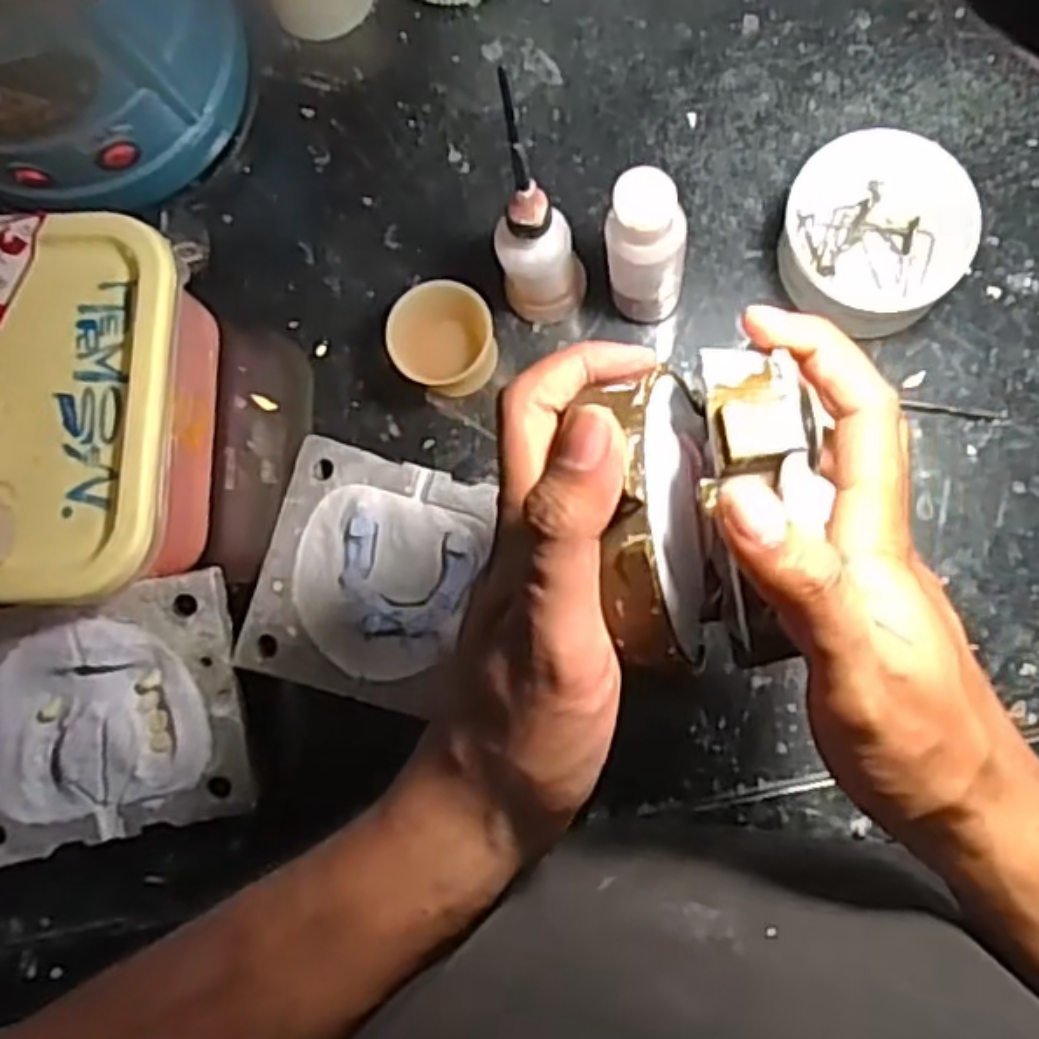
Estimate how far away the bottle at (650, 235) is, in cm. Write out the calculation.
Edges: (643, 165), (643, 324)
True size ≈ 7.7 cm
Apparent size = 324 - 165 = 159 px
Focal length ≈ 1000 px
Distance = focal length × true size / apparent size = 1000 × 7.7 / 159 = 48.4 cm
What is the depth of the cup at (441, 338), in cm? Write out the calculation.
Edges: (441, 279), (441, 396)
True size ≈ 6.1 cm
Apparent size = 396 - 279 = 117 px
Distance = focal length × true size / apparent size = 1000 × 6.1 / 117 = 52.1 cm
